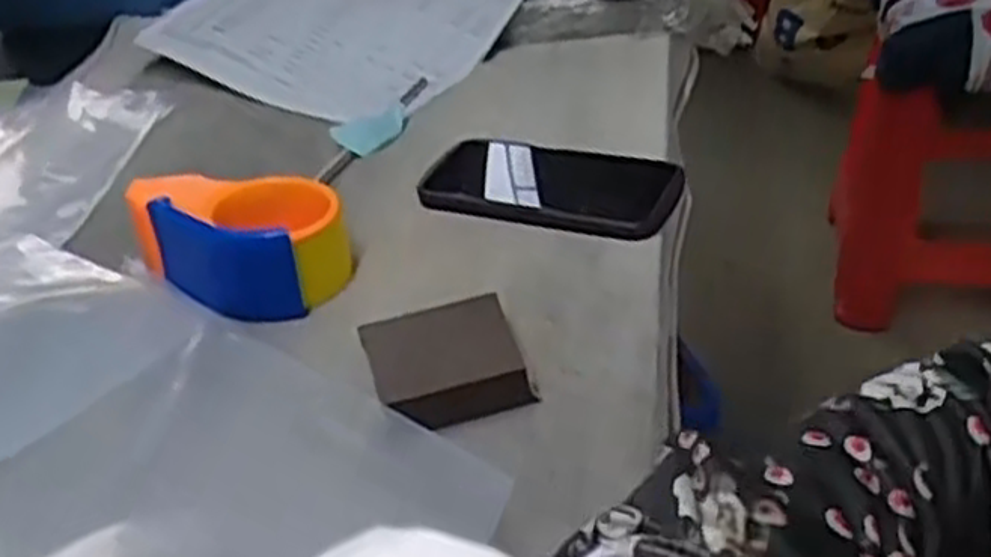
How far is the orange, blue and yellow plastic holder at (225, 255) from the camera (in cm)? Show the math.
Edges: (141, 246), (352, 246)
Actual size ~ 12.9 cm
Size in the image = 352 - 141 = 211 px
Focal length ~ 1050 px
Depth = focal length * actual size / size in the image = 1050 * 12.9 / 211 = 64.2 cm
